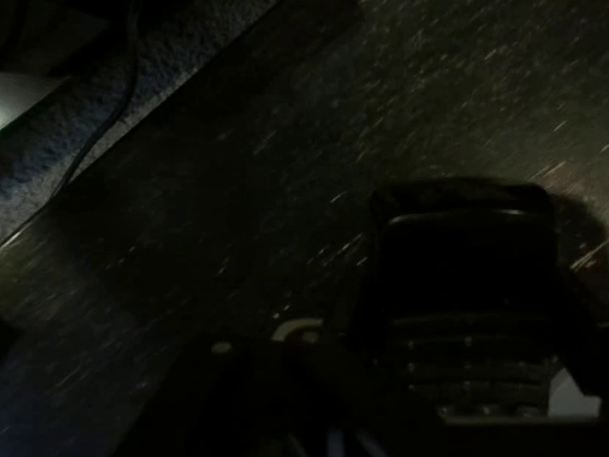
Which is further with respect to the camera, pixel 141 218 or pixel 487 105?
pixel 141 218

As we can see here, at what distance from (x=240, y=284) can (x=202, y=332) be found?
4.9 cm

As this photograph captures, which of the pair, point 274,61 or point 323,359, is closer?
point 323,359

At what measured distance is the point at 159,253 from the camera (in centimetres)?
40.2

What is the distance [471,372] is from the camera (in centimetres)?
15.3

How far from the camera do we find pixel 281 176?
0.381 metres

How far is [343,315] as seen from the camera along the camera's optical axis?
0.134 m

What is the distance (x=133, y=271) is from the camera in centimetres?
40.7

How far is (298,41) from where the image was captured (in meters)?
0.357

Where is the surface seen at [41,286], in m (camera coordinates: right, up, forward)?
(-0.189, -0.042, 0.415)

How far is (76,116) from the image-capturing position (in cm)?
79.6

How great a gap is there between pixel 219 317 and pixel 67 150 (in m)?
0.515

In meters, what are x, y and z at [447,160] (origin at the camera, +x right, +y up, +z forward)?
(0.099, 0.047, 0.368)

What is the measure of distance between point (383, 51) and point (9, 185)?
2.213 feet

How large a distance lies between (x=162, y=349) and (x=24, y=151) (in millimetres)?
529

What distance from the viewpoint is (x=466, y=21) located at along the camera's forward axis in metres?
0.345

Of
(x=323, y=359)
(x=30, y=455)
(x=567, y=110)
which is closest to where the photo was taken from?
(x=323, y=359)

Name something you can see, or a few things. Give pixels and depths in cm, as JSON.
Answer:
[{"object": "black remote", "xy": [467, 260], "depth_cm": 15.1}]
